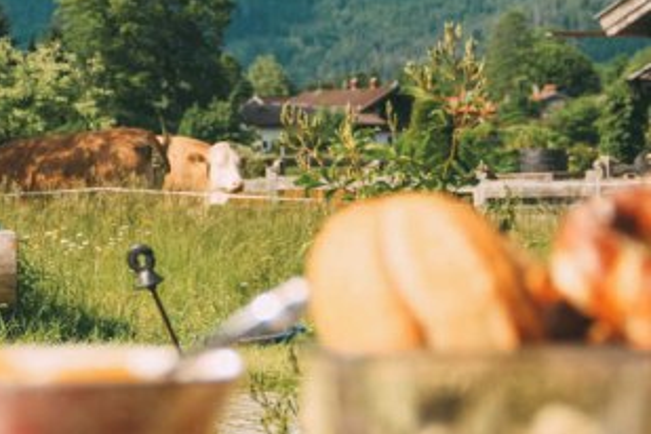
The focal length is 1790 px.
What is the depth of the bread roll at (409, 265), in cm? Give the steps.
Endpoints: (305, 274), (526, 274)
Actual span ≈ 15.7 cm
Span in pixels = 526 - 305 = 221 px
Distance = focal length * actual span / span in pixels = 1790 * 15.7 / 221 = 127.2 cm
